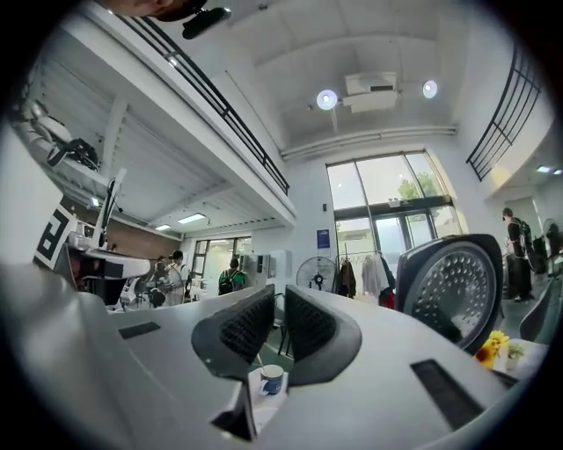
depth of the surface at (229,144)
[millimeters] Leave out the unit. 1517
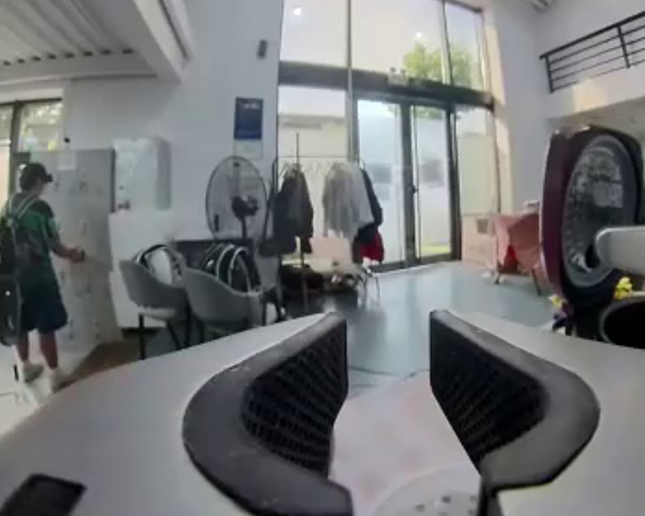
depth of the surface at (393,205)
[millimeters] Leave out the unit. 3526
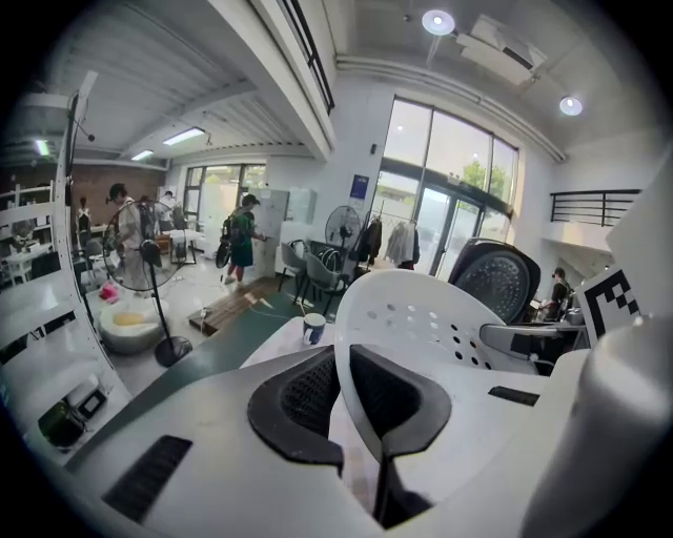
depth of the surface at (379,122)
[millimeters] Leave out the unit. 2463
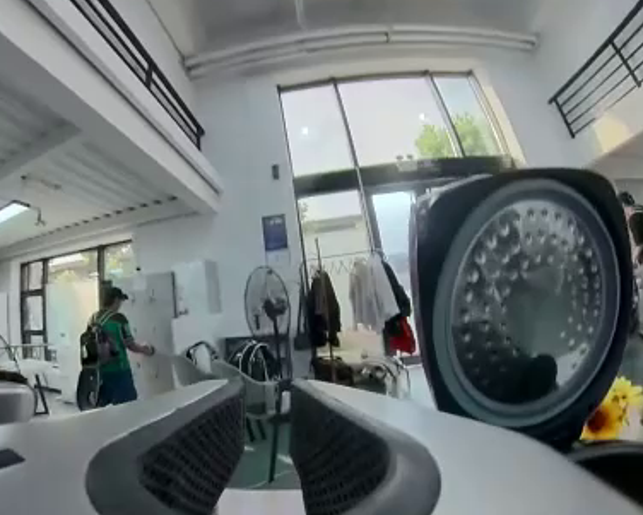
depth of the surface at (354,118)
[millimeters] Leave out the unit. 3655
